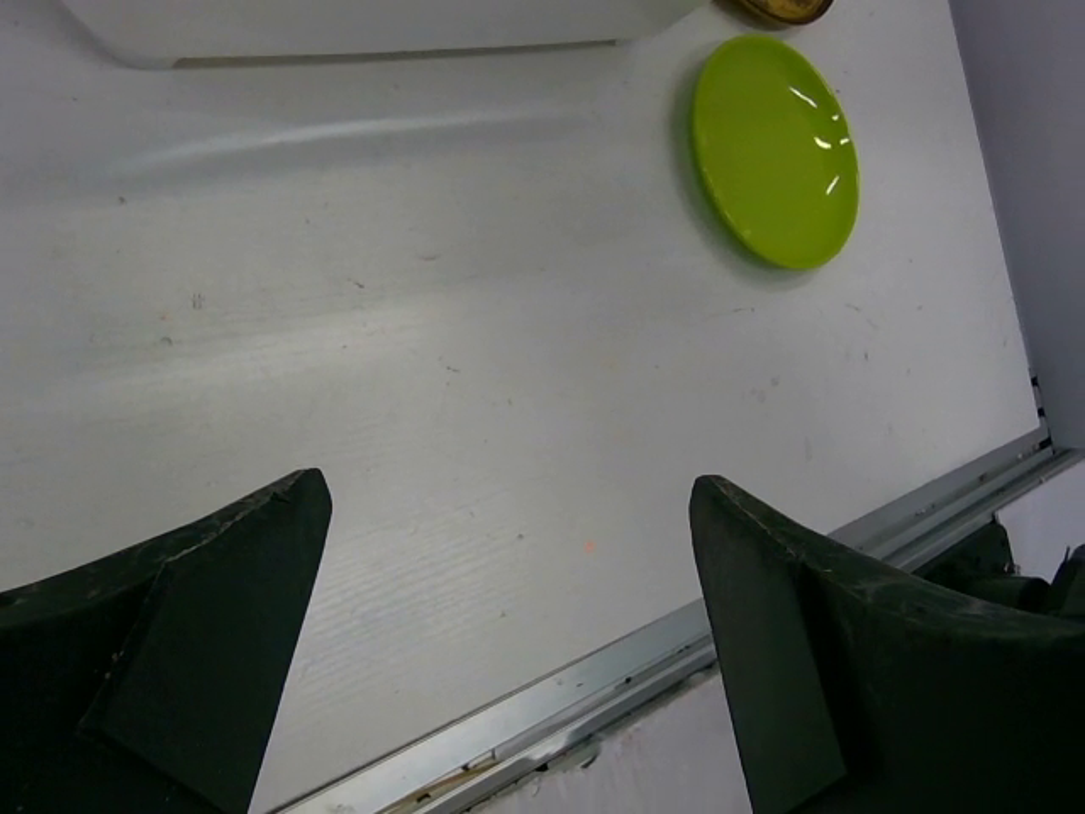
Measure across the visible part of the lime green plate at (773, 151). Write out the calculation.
Physical size ~ 15.0 cm
Edge pixels: (737, 40), (813, 267)
Size in pixels = sqrt((813 - 737)**2 + (267 - 40)**2) = 239 px
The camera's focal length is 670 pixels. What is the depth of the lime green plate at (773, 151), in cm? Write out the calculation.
Depth = focal length * physical size / size in pixels = 670 * 15.0 / 239 = 42.1 cm
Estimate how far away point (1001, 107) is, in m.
0.606
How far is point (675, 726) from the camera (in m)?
0.360
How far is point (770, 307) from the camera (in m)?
0.427
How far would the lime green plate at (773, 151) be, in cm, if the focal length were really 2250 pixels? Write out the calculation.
Depth = focal length * physical size / size in pixels = 2250 * 15.0 / 239 = 141.2 cm
